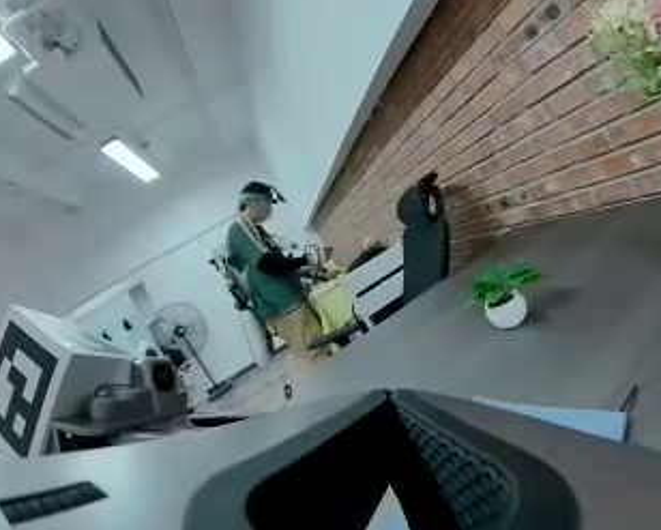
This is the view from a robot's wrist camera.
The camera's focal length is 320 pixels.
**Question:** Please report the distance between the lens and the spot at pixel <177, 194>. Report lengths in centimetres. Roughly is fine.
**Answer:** 436

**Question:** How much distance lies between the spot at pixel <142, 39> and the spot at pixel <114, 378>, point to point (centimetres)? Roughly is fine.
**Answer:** 300

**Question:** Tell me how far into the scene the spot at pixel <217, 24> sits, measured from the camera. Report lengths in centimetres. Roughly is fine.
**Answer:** 227

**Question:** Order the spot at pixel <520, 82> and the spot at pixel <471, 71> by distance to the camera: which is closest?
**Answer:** spot at pixel <520, 82>

